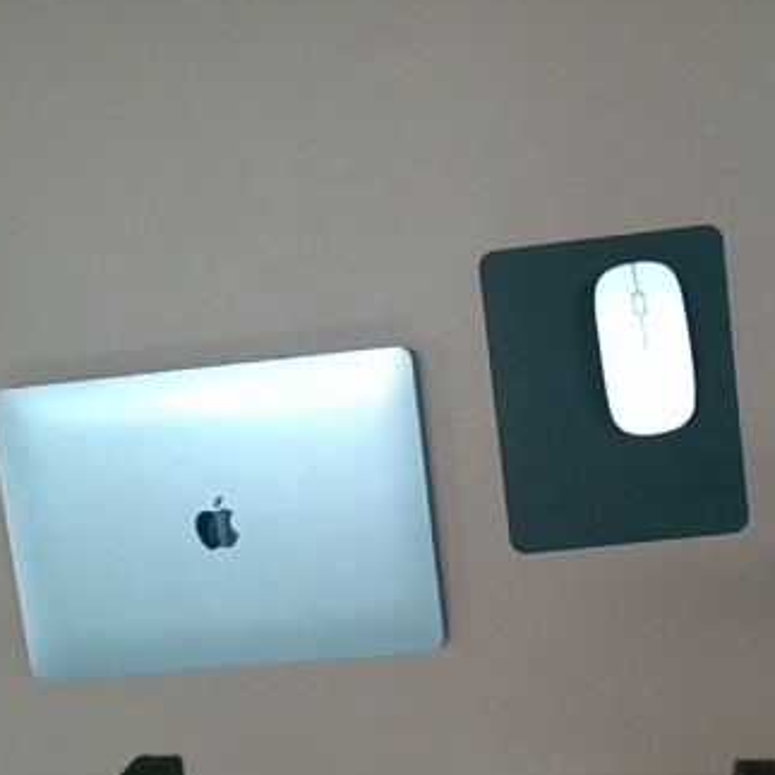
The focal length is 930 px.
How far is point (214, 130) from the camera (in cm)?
63.2
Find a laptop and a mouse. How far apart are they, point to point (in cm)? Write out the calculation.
Laptop: at (217, 507), depth ≈ 64.9 cm
Mouse: at (646, 346), depth ≈ 60.8 cm
Offset across the image ≈ 31.3 cm
Depth offset = 64.9 - 60.8 = 4.1 cm
Total distance = √(offset across the image² + depth offset²) = √(31.3² + 4.1²) = 31.6 cm
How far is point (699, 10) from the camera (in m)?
0.607
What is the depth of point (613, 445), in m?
0.639
